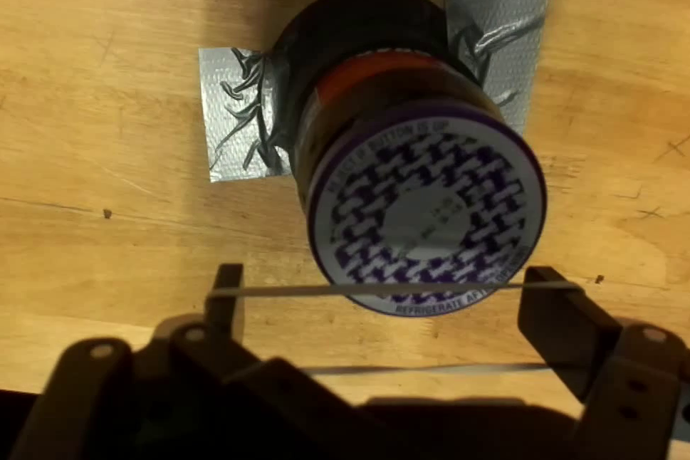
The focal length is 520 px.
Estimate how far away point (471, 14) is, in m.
0.245
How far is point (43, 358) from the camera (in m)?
0.345
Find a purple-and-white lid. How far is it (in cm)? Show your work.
Pixel: (427, 209)
Edge pixels: (309, 192), (545, 191)
Apparent span = √((545 − 309)² + (192 − 191)²) = 236 px
Physical span ≈ 6.3 cm
Depth = focal length × physical span / apparent span = 520 × 6.3 / 236 = 13.9 cm
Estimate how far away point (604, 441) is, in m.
0.076
